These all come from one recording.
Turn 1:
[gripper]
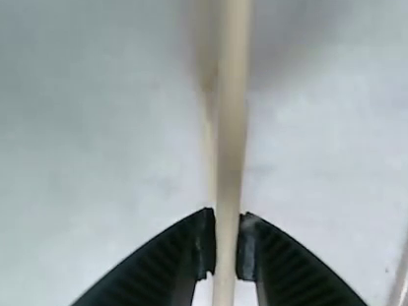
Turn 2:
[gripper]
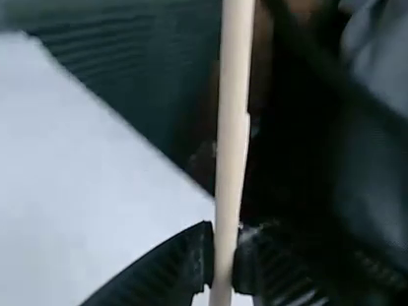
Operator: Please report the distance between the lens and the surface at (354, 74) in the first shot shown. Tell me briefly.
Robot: It's roughly 0.146 m from the lens.
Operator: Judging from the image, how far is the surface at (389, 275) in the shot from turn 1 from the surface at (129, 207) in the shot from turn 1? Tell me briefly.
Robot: 0.107 m
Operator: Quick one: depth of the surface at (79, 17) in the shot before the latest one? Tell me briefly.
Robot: It's about 0.145 m away.
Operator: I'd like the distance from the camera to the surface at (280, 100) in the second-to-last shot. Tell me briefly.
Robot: I'd estimate 0.150 m.
